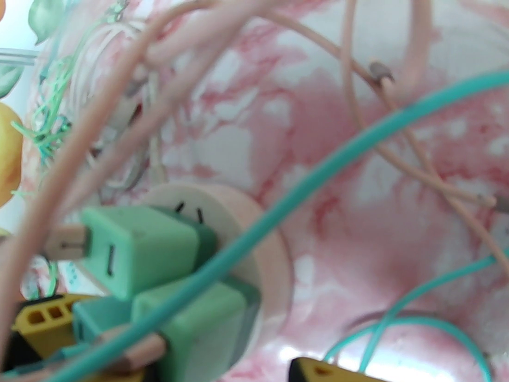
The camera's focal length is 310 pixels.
Input: If a vertical line is drawn on the image halfway between the teal cube plug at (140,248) and the round off-white socket hub, is the round off-white socket hub to its right or left?
a. left
b. right
Output: b
Input: If the picture were rotated 270 degrees clockwise, would the teal cube plug appear above or below the round off-white socket hub?
a. above
b. below
Output: b
